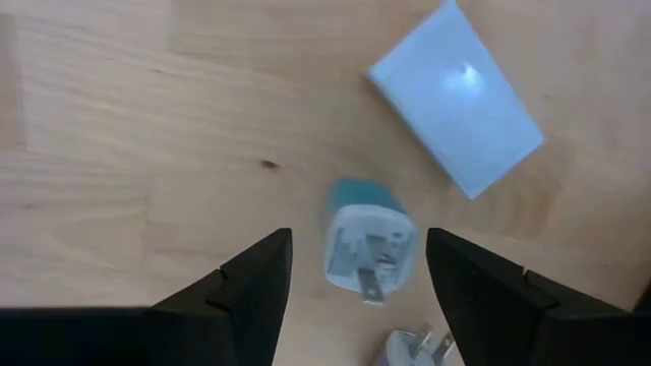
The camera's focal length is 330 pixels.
Operator: Scanning sideways across the image, starting from which edge, right or left, would the pale blue block at pixel (x=455, y=97) turn up sooner?
Robot: right
Operator: Tearing strips off a print of this image starting at its top, which of the pale blue block at pixel (x=455, y=97) or the purple plug at pixel (x=412, y=346) is torn away first?
Robot: the pale blue block
Operator: Is it true that the pale blue block at pixel (x=455, y=97) is closer to the camera than the purple plug at pixel (x=412, y=346)?
Robot: yes
